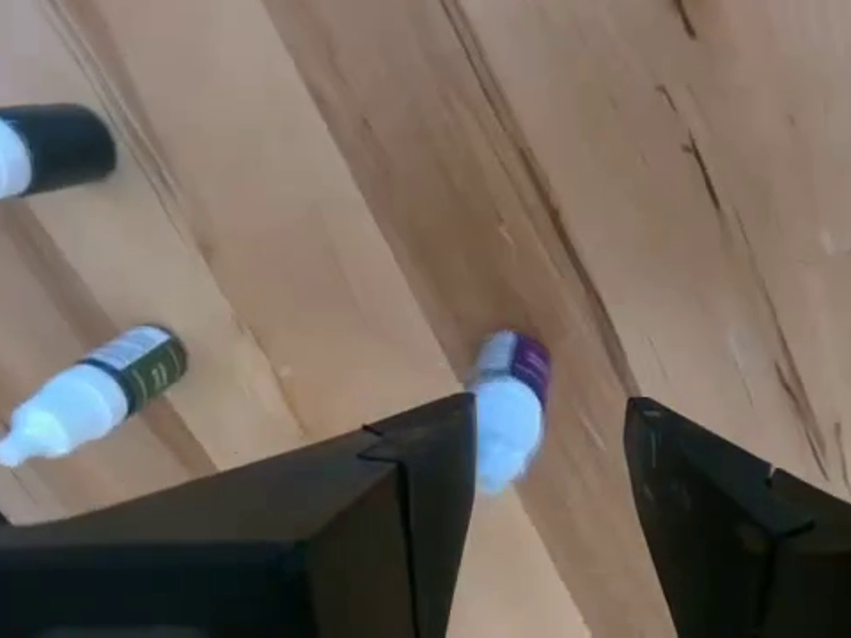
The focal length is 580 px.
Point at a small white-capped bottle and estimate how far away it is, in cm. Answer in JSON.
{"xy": [100, 390], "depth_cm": 13.9}
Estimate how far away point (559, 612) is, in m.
0.183
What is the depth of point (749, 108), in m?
0.119
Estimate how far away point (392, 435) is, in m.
0.084
